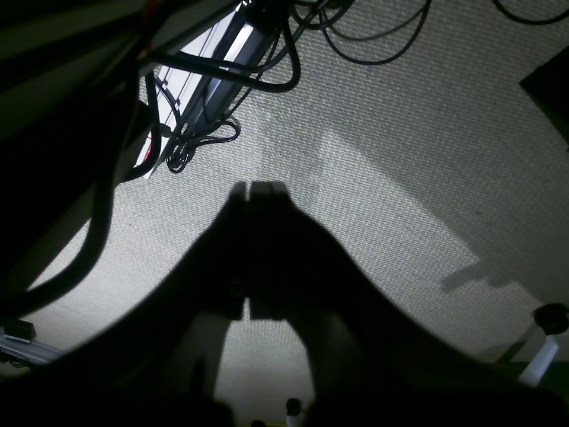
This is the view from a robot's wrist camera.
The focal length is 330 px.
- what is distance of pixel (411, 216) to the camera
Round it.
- 29in.
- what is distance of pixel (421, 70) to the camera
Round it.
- 21in.
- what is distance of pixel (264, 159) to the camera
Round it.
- 26in.
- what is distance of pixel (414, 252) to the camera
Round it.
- 31in.
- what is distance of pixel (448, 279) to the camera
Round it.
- 33in.
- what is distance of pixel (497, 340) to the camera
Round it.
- 39in.
